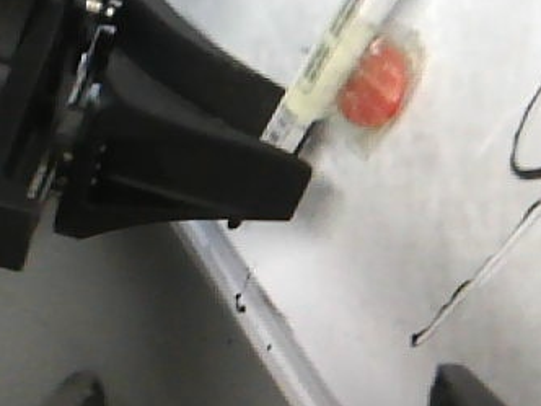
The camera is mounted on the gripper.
From this vantage point, how far off is pixel (341,207), in cm? Answer: Approximately 28.0 cm.
please estimate depth for pixel (365,116)
In cm, please. Answer: I'd say 25.9 cm.
20 cm — is pixel (484,206) closer than that to the camera? Answer: no
From where this photo was taken, how far away is pixel (509,85), in cm? Answer: Approximately 22.9 cm.
distance pixel (509,85) and pixel (145,66)
In cm, please. Answer: 11.7 cm or so.
